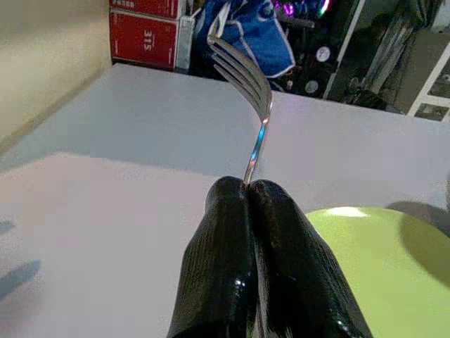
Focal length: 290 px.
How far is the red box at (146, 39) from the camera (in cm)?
64.1
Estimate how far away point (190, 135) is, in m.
0.40
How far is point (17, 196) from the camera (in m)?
0.25
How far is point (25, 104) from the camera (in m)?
0.39
